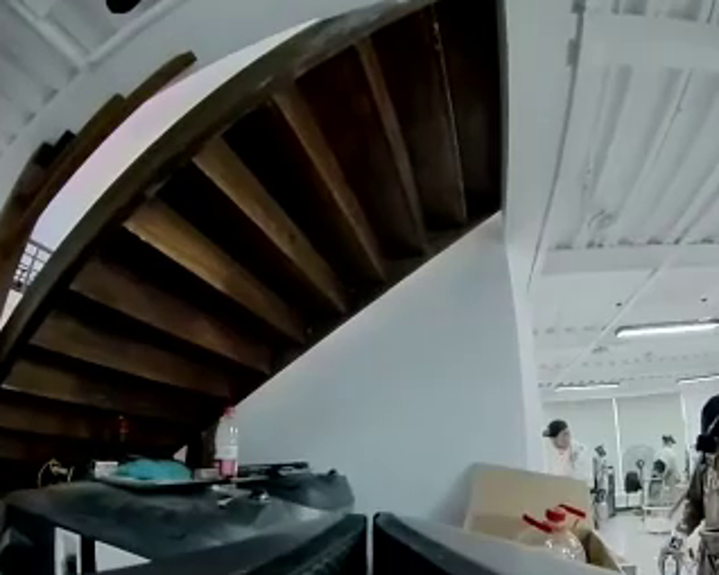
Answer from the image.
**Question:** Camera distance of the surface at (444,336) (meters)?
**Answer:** 1.747

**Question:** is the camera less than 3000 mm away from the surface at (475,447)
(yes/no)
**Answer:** Yes.

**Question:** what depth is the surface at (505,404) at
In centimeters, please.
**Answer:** 153.7

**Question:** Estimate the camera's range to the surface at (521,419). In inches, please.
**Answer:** 58.4

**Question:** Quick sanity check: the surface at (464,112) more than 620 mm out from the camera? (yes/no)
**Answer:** Yes.

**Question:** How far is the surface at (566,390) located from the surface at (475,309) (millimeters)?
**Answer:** 3216

